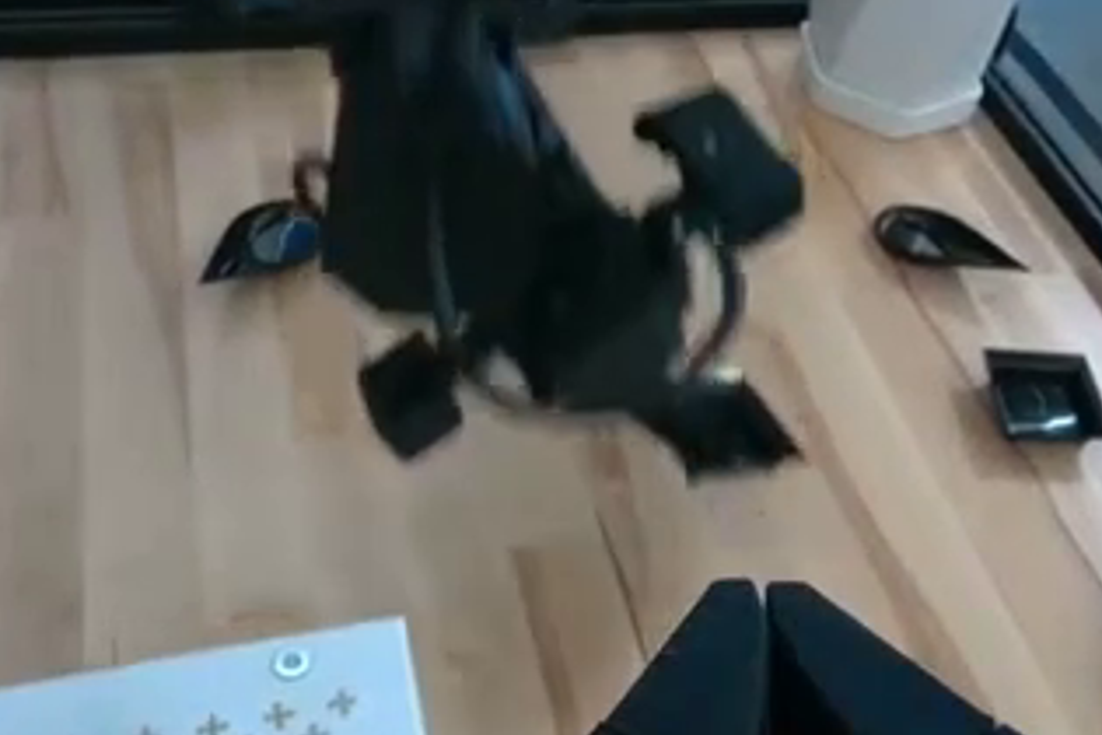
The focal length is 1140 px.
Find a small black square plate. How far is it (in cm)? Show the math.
Position in the image: (1047, 400)
Endpoints: (991, 397), (1100, 397)
Apparent size = 1100 − 991 = 109 px
Real size ≈ 6.1 cm
Distance = focal length × real size / apparent size = 1140 × 6.1 / 109 = 63.8 cm
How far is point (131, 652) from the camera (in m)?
0.46
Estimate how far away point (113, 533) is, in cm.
49.1
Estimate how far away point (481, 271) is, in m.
0.32
